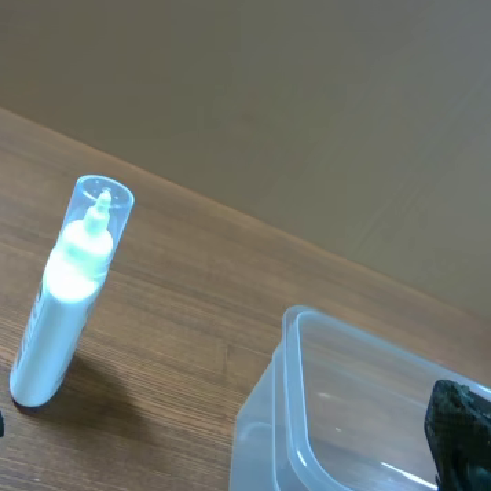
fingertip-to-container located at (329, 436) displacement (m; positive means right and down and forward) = 0.09, 0.20, 0.16
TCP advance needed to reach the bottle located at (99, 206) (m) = 0.14
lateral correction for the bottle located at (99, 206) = left
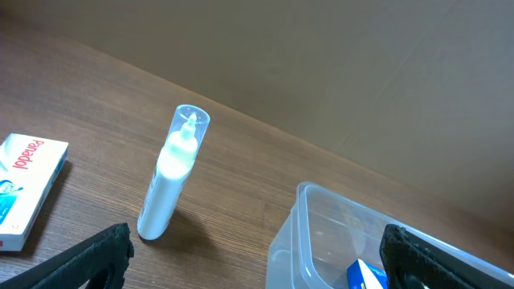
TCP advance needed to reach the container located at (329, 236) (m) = 0.16
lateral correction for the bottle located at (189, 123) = left
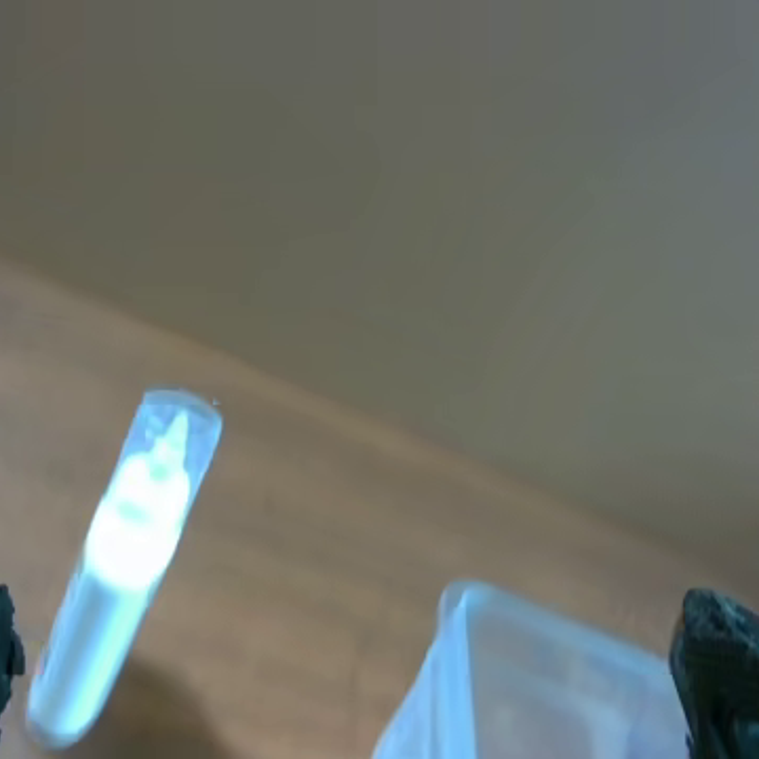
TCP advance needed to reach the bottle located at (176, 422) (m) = 0.14
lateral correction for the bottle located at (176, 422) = left
